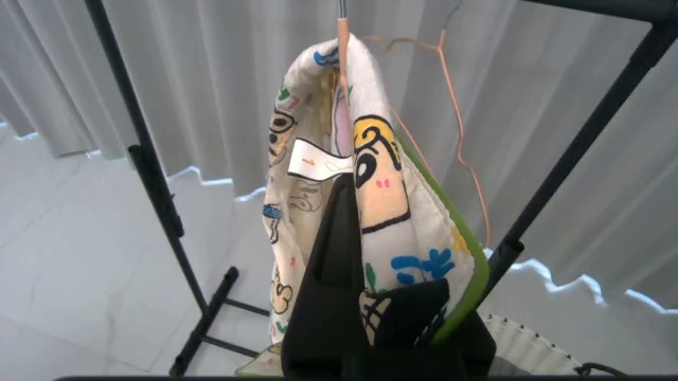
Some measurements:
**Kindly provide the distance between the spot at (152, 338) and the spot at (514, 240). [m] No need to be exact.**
Best guess: 1.12 m.

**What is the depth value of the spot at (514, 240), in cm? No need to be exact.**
That's 57 cm.

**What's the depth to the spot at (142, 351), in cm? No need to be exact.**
Roughly 108 cm from the viewpoint.

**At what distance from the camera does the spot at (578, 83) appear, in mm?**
The camera is 878 mm from the spot at (578, 83).

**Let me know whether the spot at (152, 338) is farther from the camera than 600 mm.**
Yes

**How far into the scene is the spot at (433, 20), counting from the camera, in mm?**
I'd say 883 mm.

